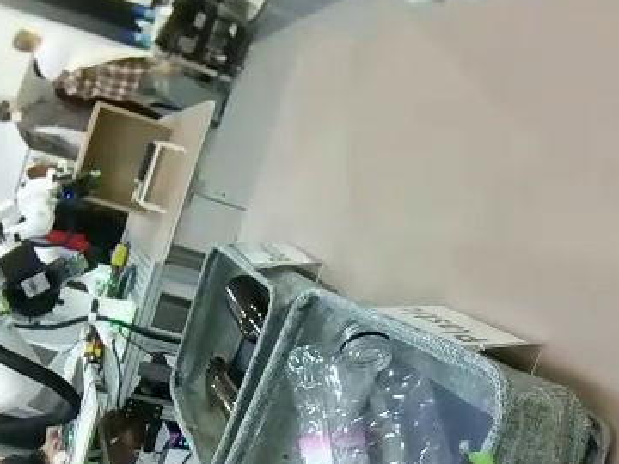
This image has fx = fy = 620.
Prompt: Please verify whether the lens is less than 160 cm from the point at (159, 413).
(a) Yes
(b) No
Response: (b)

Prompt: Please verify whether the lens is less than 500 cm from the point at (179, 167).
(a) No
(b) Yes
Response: (b)

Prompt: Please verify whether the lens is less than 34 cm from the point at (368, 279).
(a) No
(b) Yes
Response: (a)

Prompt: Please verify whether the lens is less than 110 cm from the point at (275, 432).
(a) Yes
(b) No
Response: (a)

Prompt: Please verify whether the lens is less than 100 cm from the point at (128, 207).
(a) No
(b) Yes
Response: (a)

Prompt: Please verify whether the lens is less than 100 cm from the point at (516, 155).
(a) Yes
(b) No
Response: (a)

